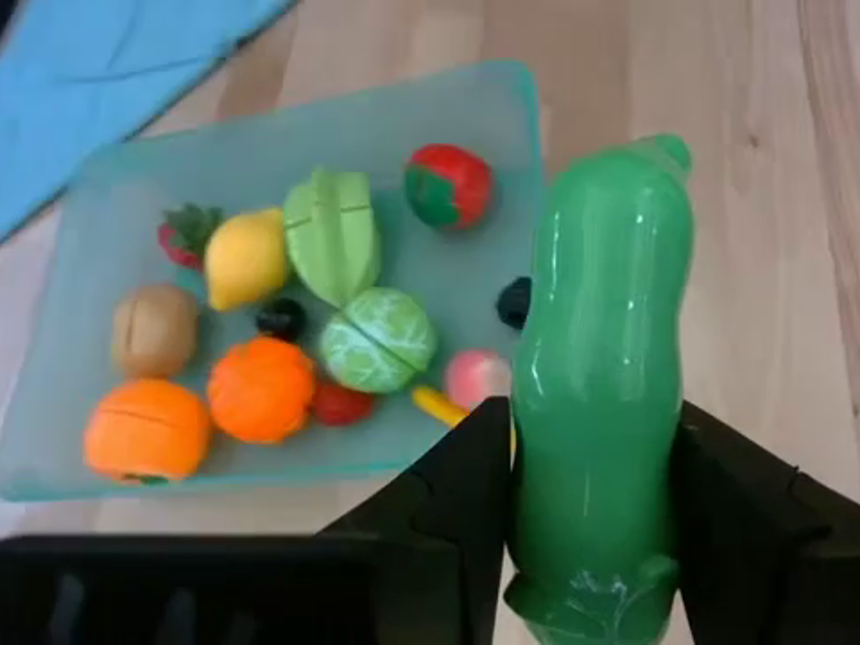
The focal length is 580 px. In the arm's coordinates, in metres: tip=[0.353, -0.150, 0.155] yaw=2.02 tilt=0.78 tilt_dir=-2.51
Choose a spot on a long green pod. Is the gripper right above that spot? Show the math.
Long green pod: at (602, 359)
Going straight down, the gripper lands at: (571, 430)
Error right in the image ≈ 0.007 m
Error up in the image ≈ 0.003 m
Image right, in the arm's axes = (cos(yaw), sin(yaw)) = (cos(2.02), sin(2.02)) = (-0.434, 0.901)
Image up, in the arm's axes = (-sin(yaw), cos(yaw)) = (-0.901, -0.434)
Move = error right × image right + error up × image up = 0.007 × (-0.434, 0.901) + 0.003 × (-0.901, -0.434) = (-0.006, 0.005) m
Target = tip + move = (0.353, -0.150) + (-0.006, 0.005) = (0.347, -0.145) m
Length of the move = √((-0.006)² + 0.005²) = 0.008 m
Lined up (within 0.02 m)? 0.008 < 0.02, so yes
